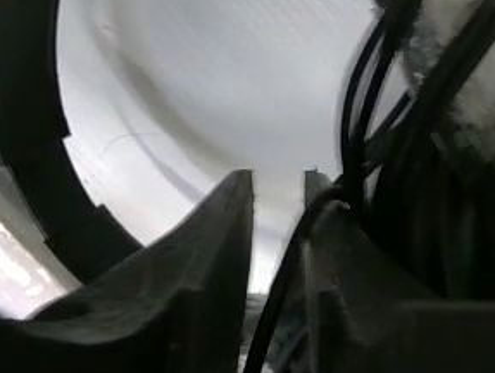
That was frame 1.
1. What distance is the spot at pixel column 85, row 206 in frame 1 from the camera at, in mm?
The estimated depth of the spot at pixel column 85, row 206 in frame 1 from the camera is 227 millimetres.
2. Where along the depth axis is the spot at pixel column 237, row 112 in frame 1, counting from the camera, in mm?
Relative to the camera, the spot at pixel column 237, row 112 in frame 1 sits at a depth of 213 millimetres.
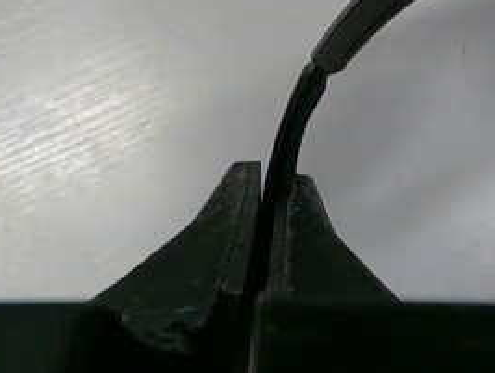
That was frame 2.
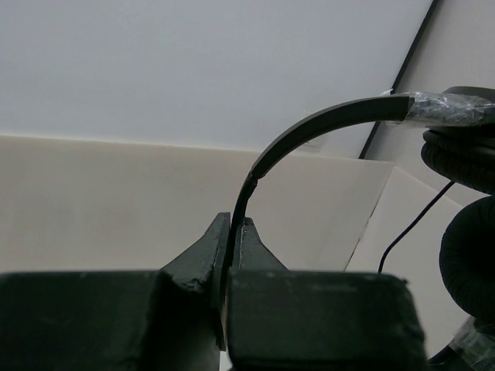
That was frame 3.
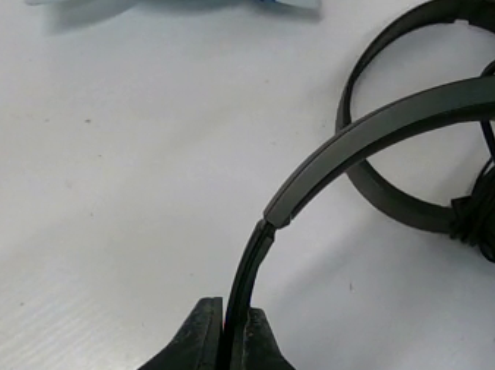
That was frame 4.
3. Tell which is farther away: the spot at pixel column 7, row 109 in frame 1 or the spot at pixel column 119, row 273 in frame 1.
Of the pair the spot at pixel column 7, row 109 in frame 1 and the spot at pixel column 119, row 273 in frame 1, the one farther out is the spot at pixel column 7, row 109 in frame 1.
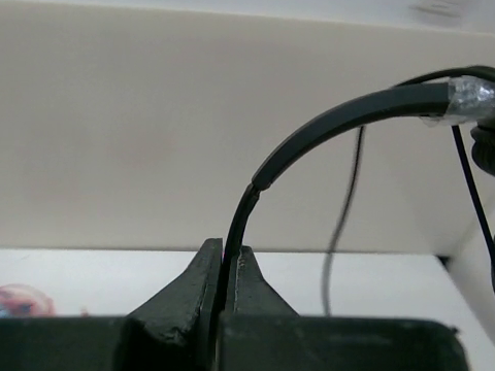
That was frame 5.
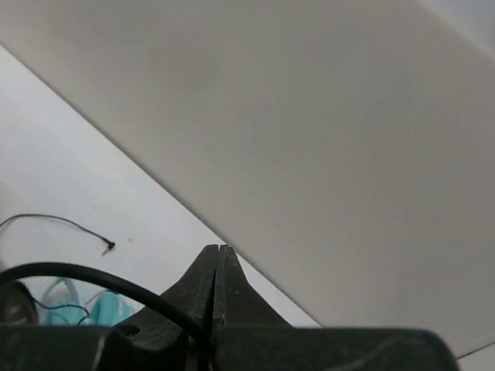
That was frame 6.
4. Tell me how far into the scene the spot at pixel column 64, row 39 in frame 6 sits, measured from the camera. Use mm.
The camera is separated from the spot at pixel column 64, row 39 in frame 6 by 726 millimetres.
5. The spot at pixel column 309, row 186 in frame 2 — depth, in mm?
The spot at pixel column 309, row 186 in frame 2 has a depth from the camera of 134 millimetres.
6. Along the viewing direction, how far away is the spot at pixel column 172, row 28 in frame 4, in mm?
The spot at pixel column 172, row 28 in frame 4 lies at roughly 369 millimetres from the camera.
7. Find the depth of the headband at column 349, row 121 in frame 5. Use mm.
The headband at column 349, row 121 in frame 5 sits 121 millimetres from the camera.
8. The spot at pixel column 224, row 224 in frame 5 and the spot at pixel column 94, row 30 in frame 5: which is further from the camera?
Between the spot at pixel column 224, row 224 in frame 5 and the spot at pixel column 94, row 30 in frame 5, the more distant from the lens is the spot at pixel column 224, row 224 in frame 5.
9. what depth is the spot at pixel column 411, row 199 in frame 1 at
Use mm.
Along the camera's viewing axis, the spot at pixel column 411, row 199 in frame 1 is 106 millimetres out.
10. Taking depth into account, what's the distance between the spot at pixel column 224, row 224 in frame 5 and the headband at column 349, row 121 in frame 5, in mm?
The 3D distance between the spot at pixel column 224, row 224 in frame 5 and the headband at column 349, row 121 in frame 5 comes to 742 millimetres.
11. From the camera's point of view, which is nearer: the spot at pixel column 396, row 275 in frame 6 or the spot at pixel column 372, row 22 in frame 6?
Of the spot at pixel column 396, row 275 in frame 6 and the spot at pixel column 372, row 22 in frame 6, the one in front from the camera's view is the spot at pixel column 372, row 22 in frame 6.
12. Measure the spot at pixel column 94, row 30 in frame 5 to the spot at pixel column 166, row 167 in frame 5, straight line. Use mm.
distance from the spot at pixel column 94, row 30 in frame 5 to the spot at pixel column 166, row 167 in frame 5 is roughly 256 millimetres
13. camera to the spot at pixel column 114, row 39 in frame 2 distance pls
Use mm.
The camera sees the spot at pixel column 114, row 39 in frame 2 at a depth of 287 millimetres.
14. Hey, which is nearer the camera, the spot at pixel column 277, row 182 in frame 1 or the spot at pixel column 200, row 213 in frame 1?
Between the spot at pixel column 200, row 213 in frame 1 and the spot at pixel column 277, row 182 in frame 1, the nearer to the camera turns out to be the spot at pixel column 200, row 213 in frame 1.
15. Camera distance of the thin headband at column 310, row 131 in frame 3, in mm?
From the lens, the thin headband at column 310, row 131 in frame 3 is about 114 millimetres away.
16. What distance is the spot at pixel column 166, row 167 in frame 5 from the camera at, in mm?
The distance from the camera to the spot at pixel column 166, row 167 in frame 5 is 734 millimetres.
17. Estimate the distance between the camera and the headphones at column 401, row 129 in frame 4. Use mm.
The depth of the headphones at column 401, row 129 in frame 4 is 123 millimetres.
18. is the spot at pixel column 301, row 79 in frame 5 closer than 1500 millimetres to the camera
Yes.
